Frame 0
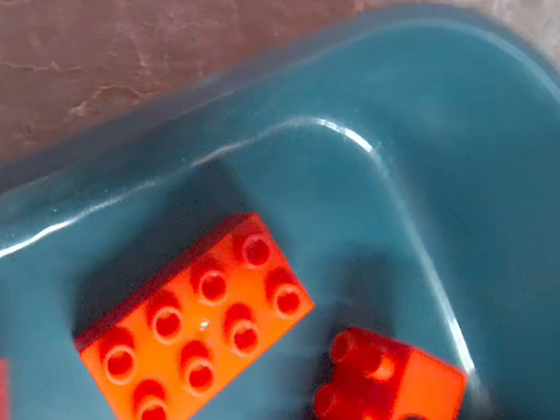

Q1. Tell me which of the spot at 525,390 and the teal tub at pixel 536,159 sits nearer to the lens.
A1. The teal tub at pixel 536,159.

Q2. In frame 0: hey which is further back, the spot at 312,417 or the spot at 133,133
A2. The spot at 312,417.

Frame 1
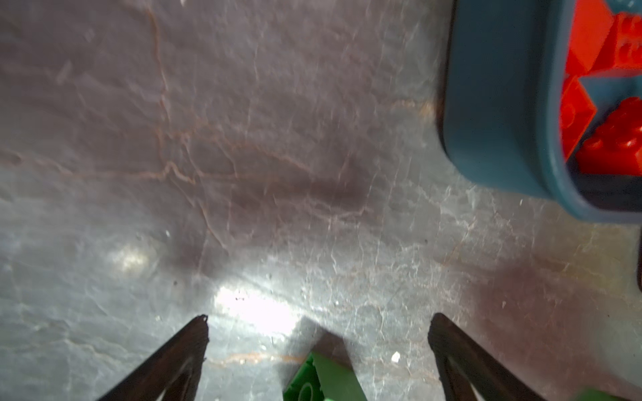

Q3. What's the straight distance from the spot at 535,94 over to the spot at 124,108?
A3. 6.7 inches.

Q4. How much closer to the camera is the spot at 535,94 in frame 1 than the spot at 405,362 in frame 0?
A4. 3.6 inches.

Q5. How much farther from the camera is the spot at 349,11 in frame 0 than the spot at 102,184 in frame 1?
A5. 4.3 inches.

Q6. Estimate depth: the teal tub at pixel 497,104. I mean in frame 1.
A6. 4.0 inches.

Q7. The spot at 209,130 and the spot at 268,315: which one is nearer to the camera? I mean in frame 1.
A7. The spot at 209,130.

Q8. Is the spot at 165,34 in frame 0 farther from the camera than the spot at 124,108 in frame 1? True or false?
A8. True.

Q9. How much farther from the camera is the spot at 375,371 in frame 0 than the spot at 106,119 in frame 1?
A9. 3.1 inches.

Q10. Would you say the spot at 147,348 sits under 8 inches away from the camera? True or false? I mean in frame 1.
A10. True.

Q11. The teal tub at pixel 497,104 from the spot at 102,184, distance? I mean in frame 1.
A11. 7.2 inches.

